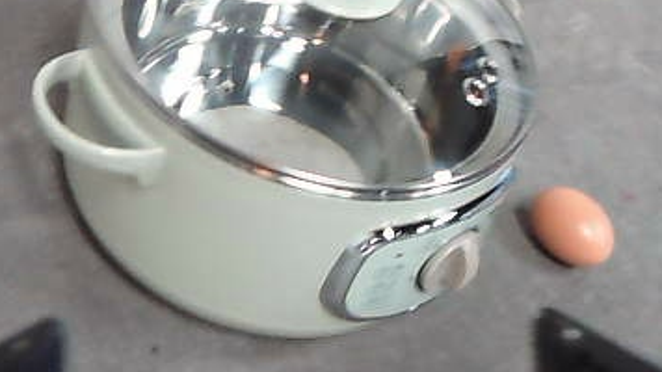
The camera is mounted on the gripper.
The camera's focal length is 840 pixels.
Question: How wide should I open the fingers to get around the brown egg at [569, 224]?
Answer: 5.8 centimetres.

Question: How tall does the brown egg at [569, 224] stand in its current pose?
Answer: 3.3 centimetres.

